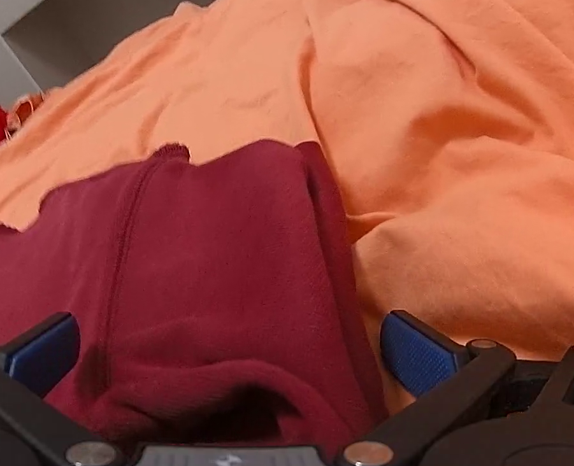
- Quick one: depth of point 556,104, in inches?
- roughly 7.1 in
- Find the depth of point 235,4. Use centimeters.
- roughly 48.2 cm
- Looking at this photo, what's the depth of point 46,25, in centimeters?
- roughly 190.2 cm
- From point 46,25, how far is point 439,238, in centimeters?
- roughly 234.7 cm
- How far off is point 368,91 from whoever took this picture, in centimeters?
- roughly 22.9 cm
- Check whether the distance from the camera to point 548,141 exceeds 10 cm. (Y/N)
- Y
